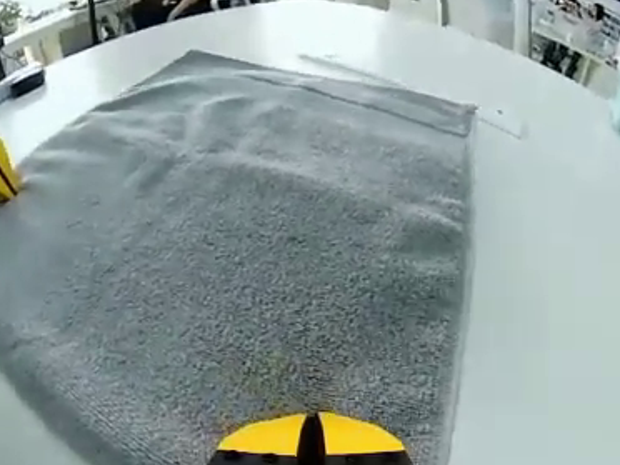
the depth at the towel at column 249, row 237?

177 mm

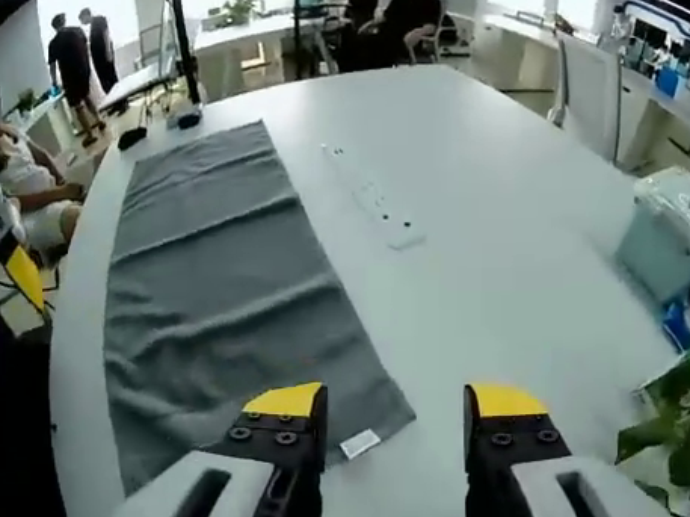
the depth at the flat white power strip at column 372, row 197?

483 mm

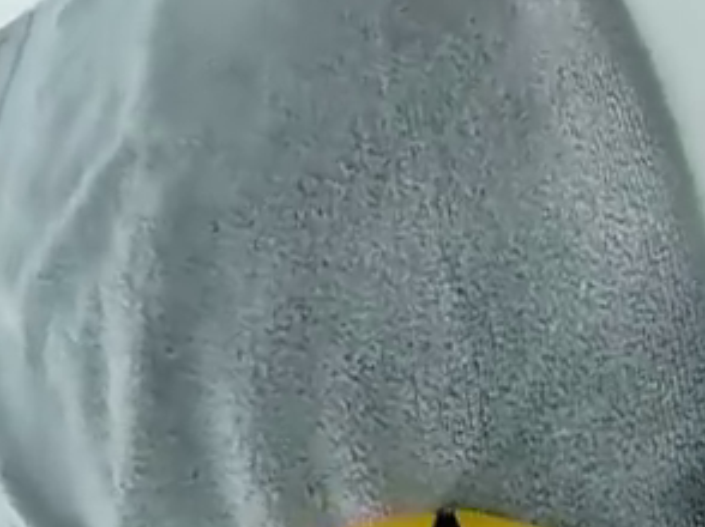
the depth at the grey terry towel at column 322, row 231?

141 mm

